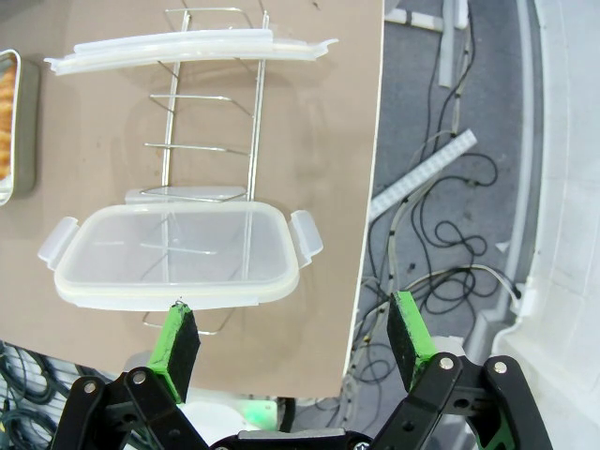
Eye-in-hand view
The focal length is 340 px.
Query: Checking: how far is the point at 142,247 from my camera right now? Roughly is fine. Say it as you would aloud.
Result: Ten inches.
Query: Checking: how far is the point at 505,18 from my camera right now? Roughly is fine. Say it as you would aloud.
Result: Forty-three inches.
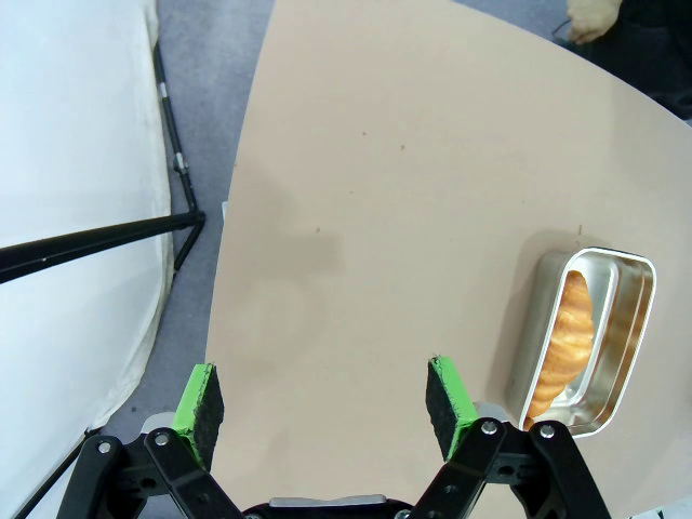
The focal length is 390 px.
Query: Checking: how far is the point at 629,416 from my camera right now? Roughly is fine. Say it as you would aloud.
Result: Fifteen inches.
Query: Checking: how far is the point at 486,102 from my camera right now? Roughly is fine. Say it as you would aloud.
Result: Twelve inches.
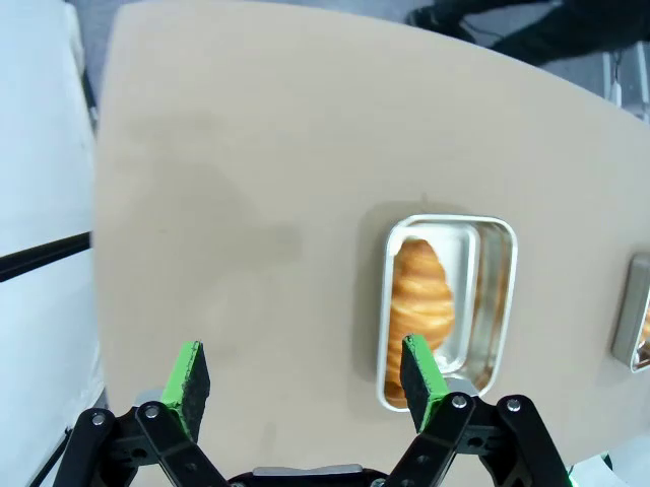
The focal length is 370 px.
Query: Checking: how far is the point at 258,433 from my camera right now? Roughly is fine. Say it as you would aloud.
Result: Fourteen inches.
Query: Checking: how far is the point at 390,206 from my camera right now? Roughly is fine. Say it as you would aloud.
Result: Thirteen inches.
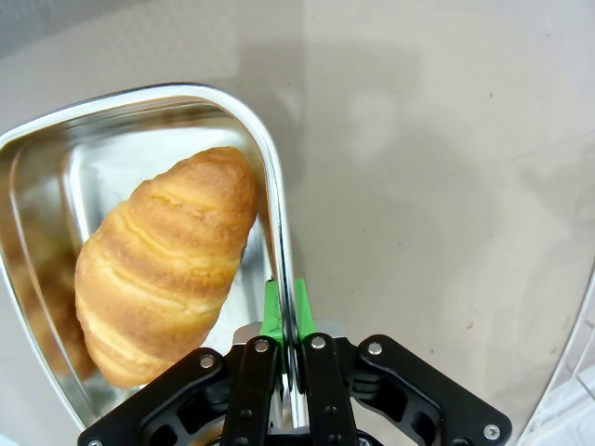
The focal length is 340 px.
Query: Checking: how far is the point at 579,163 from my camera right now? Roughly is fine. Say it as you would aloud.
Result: Five inches.
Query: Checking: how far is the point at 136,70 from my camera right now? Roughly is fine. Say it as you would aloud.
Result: Six inches.
